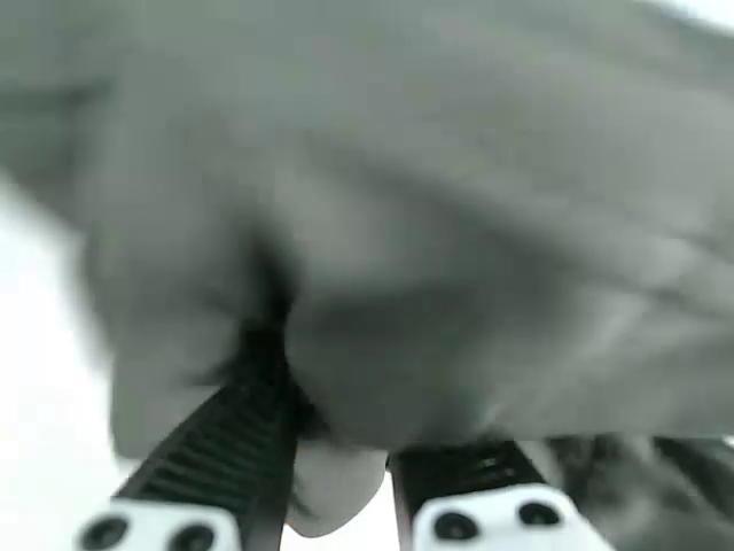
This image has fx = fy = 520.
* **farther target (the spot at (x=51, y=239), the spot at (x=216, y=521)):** The spot at (x=51, y=239)
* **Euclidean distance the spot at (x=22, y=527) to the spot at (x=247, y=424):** 0.137 metres
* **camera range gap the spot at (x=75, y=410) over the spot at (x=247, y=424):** 0.061 metres
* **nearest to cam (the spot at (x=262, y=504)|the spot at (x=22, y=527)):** The spot at (x=262, y=504)
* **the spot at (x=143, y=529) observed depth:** 0.071 metres
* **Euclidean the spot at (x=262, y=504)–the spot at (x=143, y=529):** 0.018 metres
